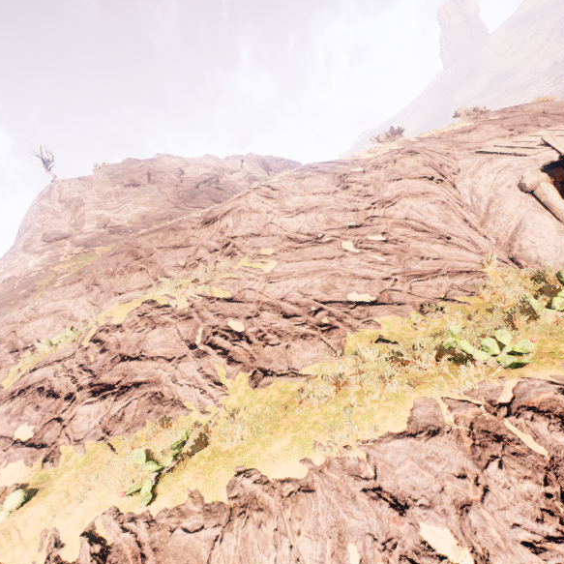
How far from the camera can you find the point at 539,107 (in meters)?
12.2

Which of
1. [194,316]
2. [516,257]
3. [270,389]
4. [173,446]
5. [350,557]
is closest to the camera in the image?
[350,557]

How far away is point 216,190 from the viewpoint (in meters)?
31.7

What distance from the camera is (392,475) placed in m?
2.88

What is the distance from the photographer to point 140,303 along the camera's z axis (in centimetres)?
766

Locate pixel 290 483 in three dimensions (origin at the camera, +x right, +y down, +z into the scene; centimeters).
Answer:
(8, 196, 295)

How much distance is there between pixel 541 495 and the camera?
7.97 feet

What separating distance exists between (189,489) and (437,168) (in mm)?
10487

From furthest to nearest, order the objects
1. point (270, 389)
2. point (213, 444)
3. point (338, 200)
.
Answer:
1. point (338, 200)
2. point (270, 389)
3. point (213, 444)

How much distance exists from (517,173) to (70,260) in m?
20.4

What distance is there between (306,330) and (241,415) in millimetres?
1988

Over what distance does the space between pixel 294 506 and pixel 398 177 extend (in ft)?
30.8

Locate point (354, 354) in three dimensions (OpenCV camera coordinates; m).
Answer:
(1.16, 1.17, 4.95)

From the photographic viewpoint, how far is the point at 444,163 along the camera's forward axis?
32.7 ft

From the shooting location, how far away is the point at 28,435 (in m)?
5.40

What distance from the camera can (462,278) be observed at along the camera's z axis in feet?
19.9

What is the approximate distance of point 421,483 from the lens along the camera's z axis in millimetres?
2749

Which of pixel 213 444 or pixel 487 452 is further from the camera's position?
pixel 213 444

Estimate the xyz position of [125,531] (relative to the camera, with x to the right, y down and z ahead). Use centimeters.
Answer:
(-159, 253, 305)

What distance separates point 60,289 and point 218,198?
19440 mm

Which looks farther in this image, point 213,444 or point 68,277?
point 68,277

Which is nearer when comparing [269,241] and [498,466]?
[498,466]

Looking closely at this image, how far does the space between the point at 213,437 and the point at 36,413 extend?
420 centimetres
